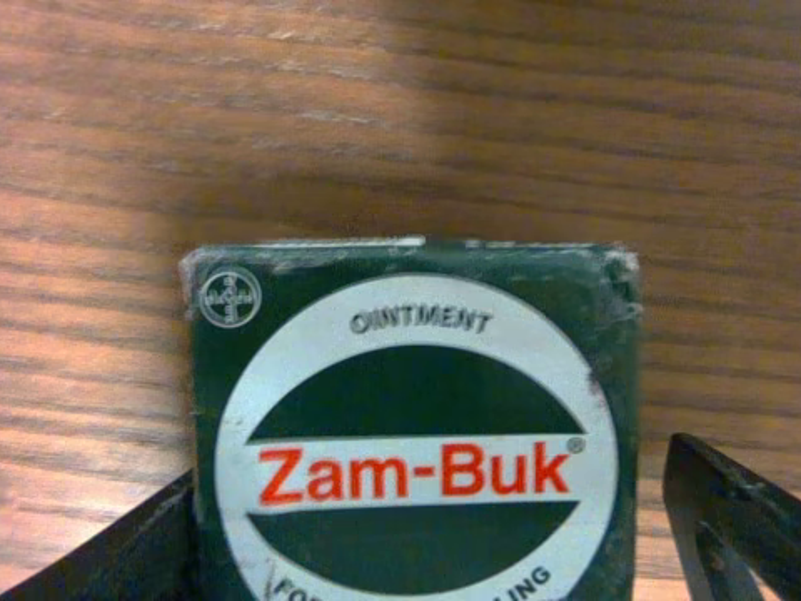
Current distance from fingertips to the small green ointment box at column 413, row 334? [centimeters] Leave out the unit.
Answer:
3.7
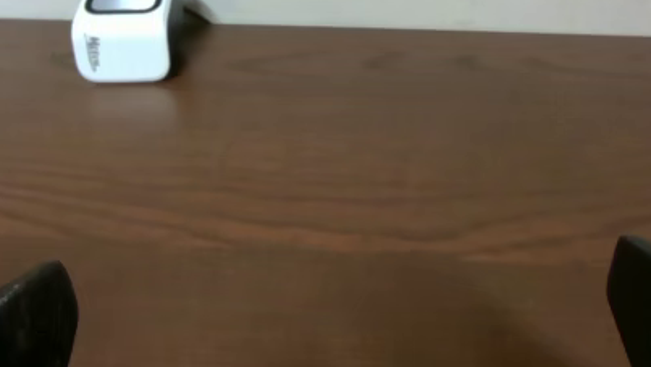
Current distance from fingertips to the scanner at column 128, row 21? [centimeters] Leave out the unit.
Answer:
41.8
